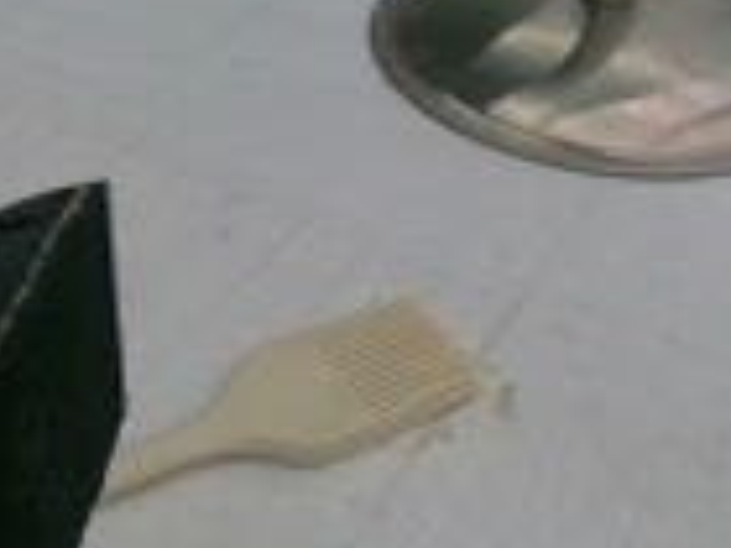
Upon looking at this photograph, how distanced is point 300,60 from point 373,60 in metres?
0.02

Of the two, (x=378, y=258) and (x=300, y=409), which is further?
(x=378, y=258)

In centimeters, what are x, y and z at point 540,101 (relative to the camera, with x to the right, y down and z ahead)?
(5.2, -5.1, 33.7)

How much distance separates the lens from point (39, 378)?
0.267ft

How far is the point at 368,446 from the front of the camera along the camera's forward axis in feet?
0.77

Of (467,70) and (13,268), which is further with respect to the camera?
(467,70)

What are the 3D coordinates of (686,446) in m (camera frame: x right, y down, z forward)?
(0.067, 0.036, 0.242)

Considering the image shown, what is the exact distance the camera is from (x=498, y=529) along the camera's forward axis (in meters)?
0.22

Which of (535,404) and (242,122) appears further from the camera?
(242,122)

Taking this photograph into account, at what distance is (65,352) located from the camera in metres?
0.09

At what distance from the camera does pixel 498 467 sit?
23.4 cm

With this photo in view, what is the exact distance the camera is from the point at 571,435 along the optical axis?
0.24 m

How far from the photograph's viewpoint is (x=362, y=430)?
23.8 cm

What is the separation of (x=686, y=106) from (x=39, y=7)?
20.9cm

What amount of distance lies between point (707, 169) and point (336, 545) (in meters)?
0.16

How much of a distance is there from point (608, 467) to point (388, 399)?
0.155 feet

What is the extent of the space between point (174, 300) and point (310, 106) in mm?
92

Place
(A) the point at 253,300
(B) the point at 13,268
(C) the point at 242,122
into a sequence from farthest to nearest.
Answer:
(C) the point at 242,122, (A) the point at 253,300, (B) the point at 13,268

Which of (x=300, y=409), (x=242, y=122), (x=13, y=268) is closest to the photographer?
(x=13, y=268)

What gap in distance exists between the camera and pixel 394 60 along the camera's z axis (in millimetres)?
353

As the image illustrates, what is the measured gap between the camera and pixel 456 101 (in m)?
0.34

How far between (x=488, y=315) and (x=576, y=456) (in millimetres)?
45

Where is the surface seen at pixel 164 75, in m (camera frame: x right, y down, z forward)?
(-0.061, -0.060, 0.341)
